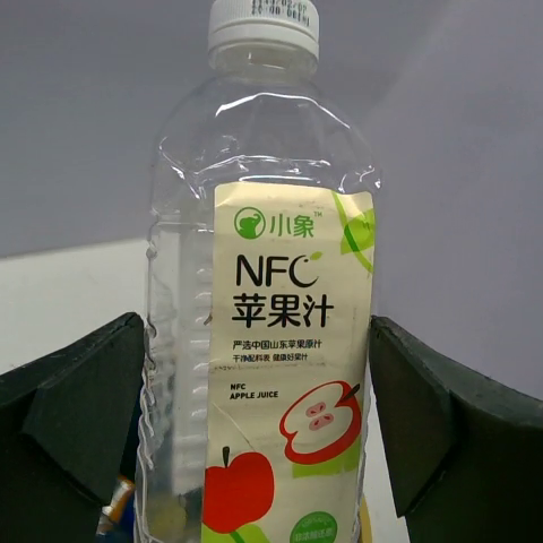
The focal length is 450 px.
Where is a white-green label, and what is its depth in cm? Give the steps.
Location: (294, 246)
Edges: (211, 362), (364, 367)
Apparent size = sqrt((364 - 211)^2 + (367 - 362)^2) = 153 px
Physical size ≈ 4.6 cm
Depth = focal length * physical size / apparent size = 450 * 4.6 / 153 = 13.5 cm
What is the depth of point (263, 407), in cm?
12.9
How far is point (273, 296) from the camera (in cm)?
12.6
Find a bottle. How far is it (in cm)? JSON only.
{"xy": [269, 178], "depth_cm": 13.0}
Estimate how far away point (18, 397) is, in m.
0.077
